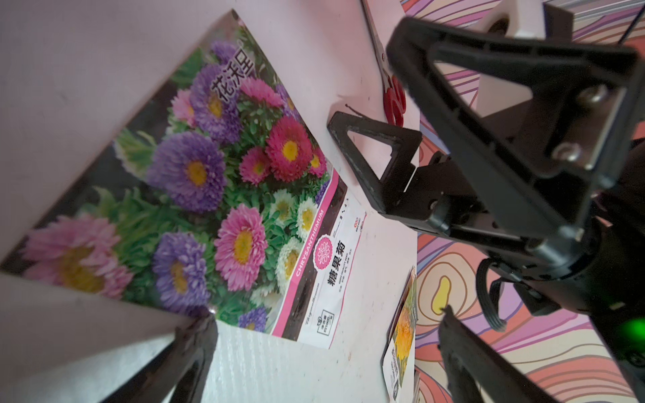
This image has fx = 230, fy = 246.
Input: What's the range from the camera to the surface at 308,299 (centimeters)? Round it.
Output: 15 centimeters
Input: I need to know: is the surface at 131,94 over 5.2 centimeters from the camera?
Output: yes
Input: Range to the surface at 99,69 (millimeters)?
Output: 64 millimeters
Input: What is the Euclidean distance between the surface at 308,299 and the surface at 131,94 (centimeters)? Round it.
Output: 14 centimeters
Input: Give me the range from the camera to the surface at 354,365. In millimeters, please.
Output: 225 millimeters
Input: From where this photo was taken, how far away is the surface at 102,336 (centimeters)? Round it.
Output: 7 centimeters
